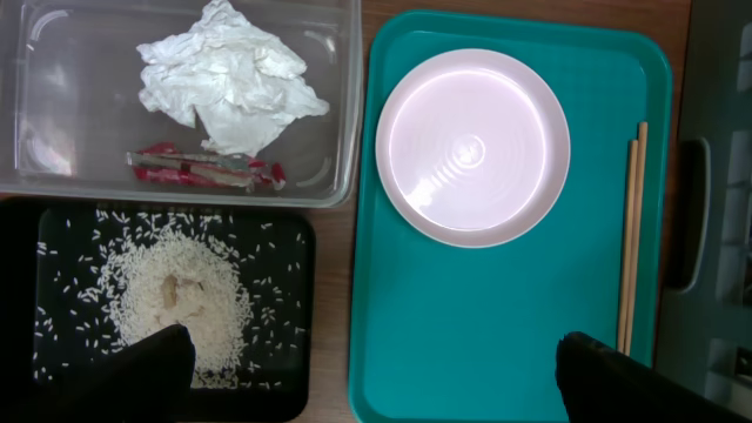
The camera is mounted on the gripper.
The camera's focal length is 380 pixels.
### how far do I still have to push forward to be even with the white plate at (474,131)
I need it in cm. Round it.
Approx. 30 cm.

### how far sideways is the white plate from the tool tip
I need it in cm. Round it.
10 cm to the right.

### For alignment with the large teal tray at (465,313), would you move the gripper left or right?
Right.

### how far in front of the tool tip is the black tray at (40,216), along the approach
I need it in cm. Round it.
Approx. 24 cm.

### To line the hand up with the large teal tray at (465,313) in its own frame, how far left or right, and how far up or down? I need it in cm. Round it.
9 cm to the right; 19 cm down.

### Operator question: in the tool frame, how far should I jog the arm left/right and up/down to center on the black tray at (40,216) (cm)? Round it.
31 cm to the left; 8 cm down.

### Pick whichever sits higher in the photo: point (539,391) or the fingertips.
The fingertips.

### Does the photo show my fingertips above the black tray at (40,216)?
No.

